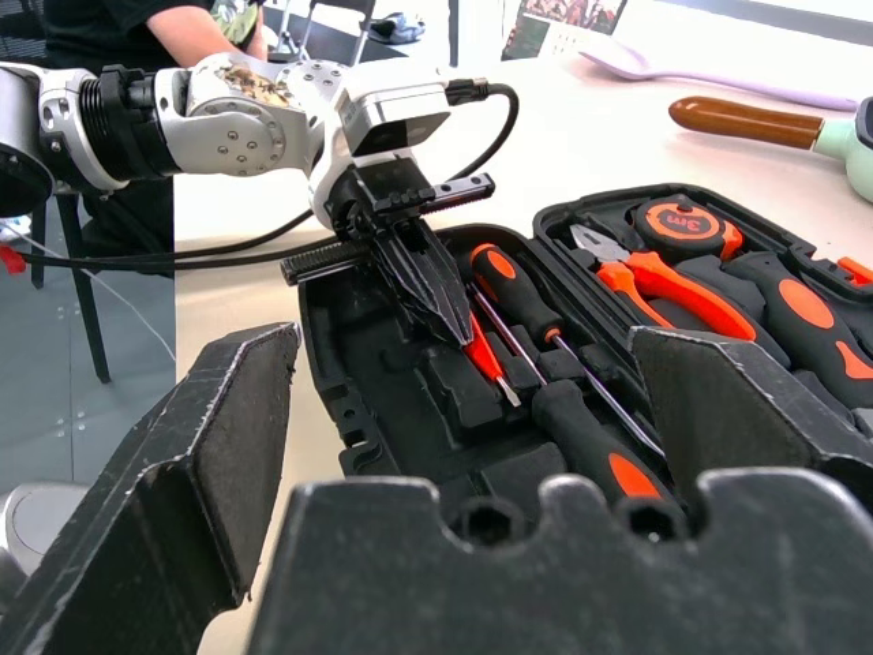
How much jaw opening does the screwdriver handle at <501, 279> require (cm)? Answer in a sentence.
Answer: My estimate is 2.4 centimeters.
quick check: the small orange screwdriver at <480, 354> or the screwdriver handle at <501, 279> closer to cam? Tell me briefly.
Answer: Should be the small orange screwdriver.
